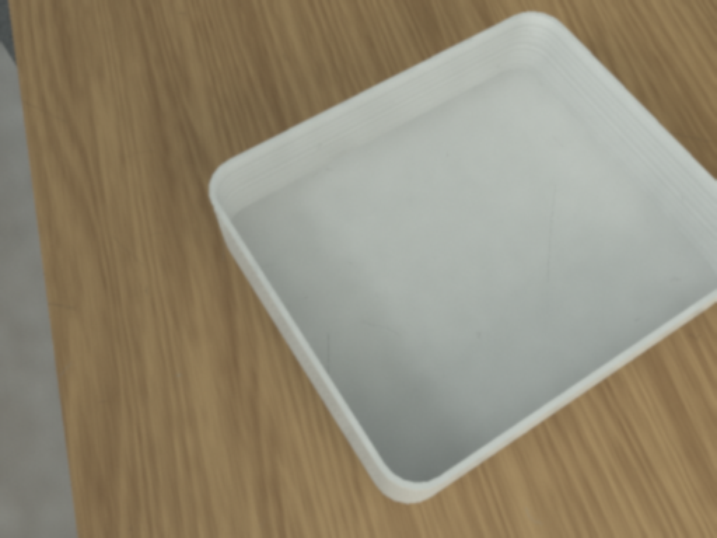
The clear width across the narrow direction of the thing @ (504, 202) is 5.1 inches.
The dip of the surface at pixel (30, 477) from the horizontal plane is 90°.
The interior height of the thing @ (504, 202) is 1.3 inches.
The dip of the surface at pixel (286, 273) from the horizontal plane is 0°.
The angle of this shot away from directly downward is 25°.
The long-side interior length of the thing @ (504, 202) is 6.0 inches.
